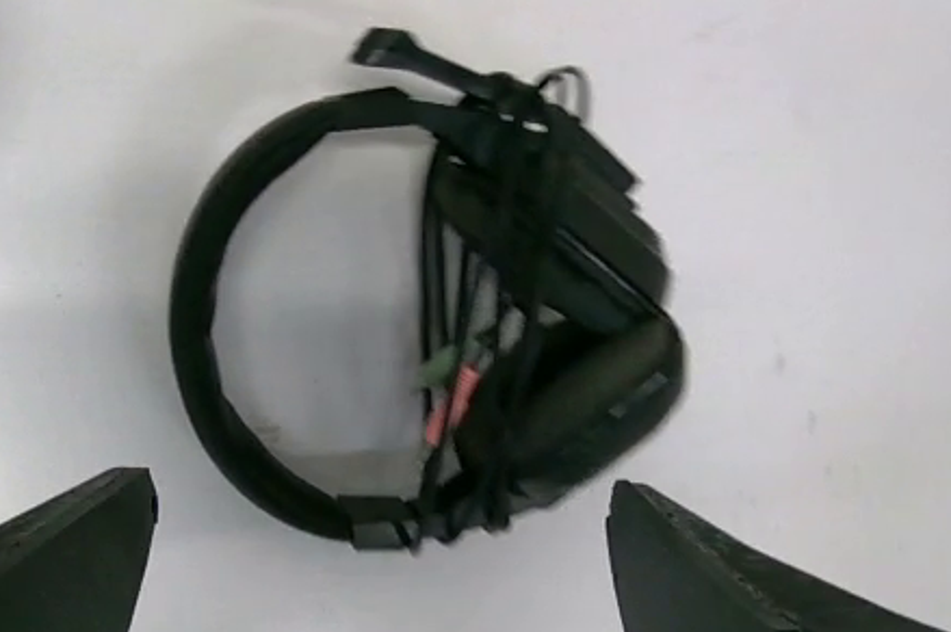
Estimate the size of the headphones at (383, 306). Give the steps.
Actual size ≈ 17.4 cm
Opposite edges: (188, 406), (635, 178)
Size in pixels = √((635 − 188)² + (406 − 178)²) = 502 px
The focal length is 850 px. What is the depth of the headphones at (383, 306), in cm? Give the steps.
Depth = focal length × actual size / size in pixels = 850 × 17.4 / 502 = 29.5 cm
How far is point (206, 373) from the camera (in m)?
0.28
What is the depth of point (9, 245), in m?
0.28
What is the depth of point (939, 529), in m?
0.47
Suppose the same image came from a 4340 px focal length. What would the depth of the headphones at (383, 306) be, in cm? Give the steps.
Depth = focal length × actual size / size in pixels = 4340 × 17.4 / 502 = 150.4 cm
